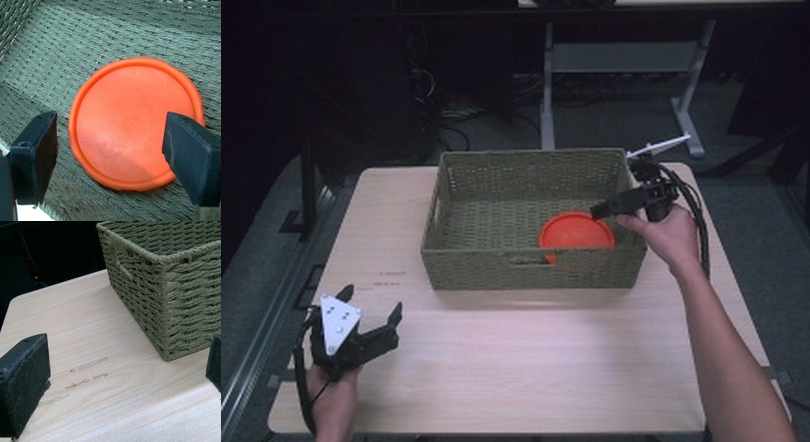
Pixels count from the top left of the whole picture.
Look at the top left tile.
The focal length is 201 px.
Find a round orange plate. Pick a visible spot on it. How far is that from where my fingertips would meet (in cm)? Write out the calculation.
Where the fingertips would meet: pixel (106, 122), depth ≈ 11.2 cm
Round orange plate: pixel (132, 120), depth ≈ 22.2 cm
Forward = object depth - fingertip depth = 22.2 - 11.2 = 11.0 cm
Right of the fingertips ≈ 3.8 cm
Down from the fingertips ≈ 0.4 cm
Distance = sqrt(forward^2 + right^2 + down^2) = sqrt(11.0^2 + 3.8^2 + 0.4^2) = 11.6 cm
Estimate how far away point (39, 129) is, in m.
0.083
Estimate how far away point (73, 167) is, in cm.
25.1
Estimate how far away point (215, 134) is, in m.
0.202
